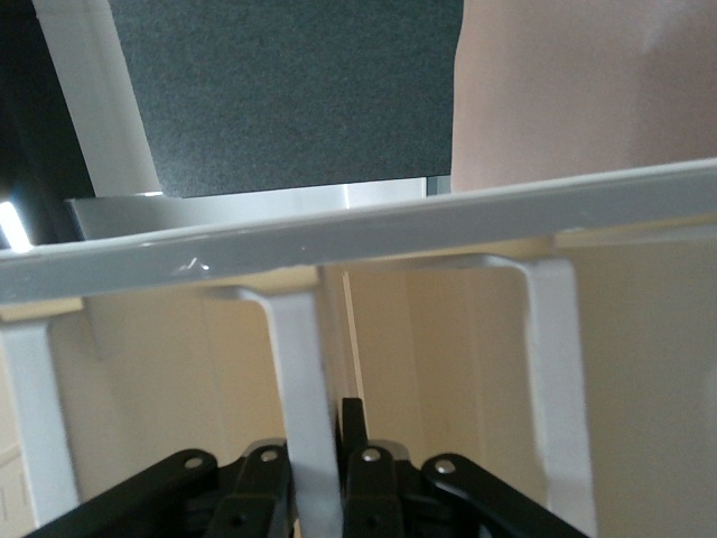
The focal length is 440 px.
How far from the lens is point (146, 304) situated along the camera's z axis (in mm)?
151

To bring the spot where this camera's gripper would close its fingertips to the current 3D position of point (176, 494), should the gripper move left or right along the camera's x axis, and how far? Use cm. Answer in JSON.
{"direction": "left", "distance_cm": 3.3}

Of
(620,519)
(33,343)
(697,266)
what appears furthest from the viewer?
(620,519)

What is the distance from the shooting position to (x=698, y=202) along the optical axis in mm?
104

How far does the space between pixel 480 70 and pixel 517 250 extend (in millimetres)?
364

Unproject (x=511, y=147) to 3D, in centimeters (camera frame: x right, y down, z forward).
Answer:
(12.4, -10.5, 35.9)

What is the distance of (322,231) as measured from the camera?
10.3cm

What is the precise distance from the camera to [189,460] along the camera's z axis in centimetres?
11.2

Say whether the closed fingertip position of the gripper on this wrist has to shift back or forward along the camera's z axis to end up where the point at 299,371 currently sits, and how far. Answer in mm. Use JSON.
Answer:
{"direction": "back", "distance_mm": 54}

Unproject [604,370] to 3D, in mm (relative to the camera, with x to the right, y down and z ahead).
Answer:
(108, 43, 191)

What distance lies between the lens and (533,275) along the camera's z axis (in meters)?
0.110

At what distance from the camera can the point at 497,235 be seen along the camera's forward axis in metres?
0.105

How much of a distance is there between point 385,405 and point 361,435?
0.513ft

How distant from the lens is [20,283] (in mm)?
104

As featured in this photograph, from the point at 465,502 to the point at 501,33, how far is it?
1.231 feet

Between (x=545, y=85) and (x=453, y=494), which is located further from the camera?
(x=545, y=85)

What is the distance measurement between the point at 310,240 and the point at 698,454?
172 millimetres

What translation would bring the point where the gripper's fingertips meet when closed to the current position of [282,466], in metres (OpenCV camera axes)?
(-0.010, -0.012, -0.052)

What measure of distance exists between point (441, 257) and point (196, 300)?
0.353 feet

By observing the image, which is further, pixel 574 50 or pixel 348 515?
pixel 574 50

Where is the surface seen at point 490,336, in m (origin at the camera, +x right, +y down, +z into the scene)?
(0.052, 0.025, 0.175)

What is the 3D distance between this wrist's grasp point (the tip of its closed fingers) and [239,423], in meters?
0.060

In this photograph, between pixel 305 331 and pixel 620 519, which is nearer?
pixel 305 331

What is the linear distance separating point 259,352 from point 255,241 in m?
0.126

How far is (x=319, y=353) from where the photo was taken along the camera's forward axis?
111 mm

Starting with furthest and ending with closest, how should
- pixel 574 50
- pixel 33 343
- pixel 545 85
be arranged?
pixel 545 85 → pixel 574 50 → pixel 33 343

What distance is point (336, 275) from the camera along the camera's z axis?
12.5 cm
